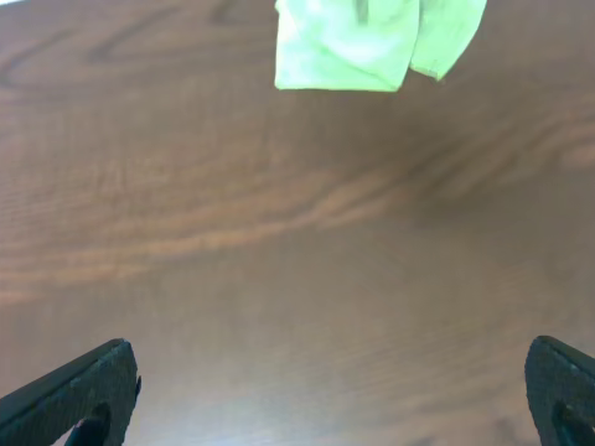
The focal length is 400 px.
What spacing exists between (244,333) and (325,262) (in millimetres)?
89

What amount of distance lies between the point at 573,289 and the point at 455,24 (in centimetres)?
27.4

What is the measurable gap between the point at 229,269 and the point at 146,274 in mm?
74

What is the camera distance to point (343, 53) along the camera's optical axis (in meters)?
0.387

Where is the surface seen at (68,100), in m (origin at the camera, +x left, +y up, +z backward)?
(0.232, 0.125, -0.424)

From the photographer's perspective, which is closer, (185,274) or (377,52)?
(185,274)

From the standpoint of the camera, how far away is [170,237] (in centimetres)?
36.7

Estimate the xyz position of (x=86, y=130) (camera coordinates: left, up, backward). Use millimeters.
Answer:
(208, 91, -410)

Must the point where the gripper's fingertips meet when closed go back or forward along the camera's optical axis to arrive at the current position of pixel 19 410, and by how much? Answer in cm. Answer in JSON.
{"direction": "back", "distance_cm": 2.9}

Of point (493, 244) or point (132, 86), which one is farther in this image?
point (132, 86)

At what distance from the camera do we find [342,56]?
1.270 feet

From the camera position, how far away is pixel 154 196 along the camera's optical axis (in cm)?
38.0

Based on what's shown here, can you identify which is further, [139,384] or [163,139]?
[163,139]

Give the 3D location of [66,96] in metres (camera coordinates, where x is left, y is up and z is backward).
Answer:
(0.236, 0.130, -0.426)

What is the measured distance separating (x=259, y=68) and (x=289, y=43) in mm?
40

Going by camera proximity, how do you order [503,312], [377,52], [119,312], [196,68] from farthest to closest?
[196,68] > [377,52] > [119,312] > [503,312]

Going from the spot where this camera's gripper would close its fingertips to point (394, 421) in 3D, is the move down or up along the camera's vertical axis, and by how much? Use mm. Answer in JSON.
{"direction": "down", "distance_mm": 117}

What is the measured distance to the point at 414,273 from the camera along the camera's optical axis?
33.0 cm

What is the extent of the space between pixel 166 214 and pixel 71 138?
0.441ft

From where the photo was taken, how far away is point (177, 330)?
1.125ft

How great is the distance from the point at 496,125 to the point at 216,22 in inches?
11.98

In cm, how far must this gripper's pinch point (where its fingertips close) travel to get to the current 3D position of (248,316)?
25.2

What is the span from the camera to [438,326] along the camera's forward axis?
316 millimetres

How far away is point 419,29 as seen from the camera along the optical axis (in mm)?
395

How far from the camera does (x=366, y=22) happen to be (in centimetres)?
38.9

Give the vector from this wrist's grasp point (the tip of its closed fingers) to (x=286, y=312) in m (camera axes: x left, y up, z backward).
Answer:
(0.015, -0.040, -0.240)

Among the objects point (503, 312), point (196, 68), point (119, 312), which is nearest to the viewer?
point (503, 312)
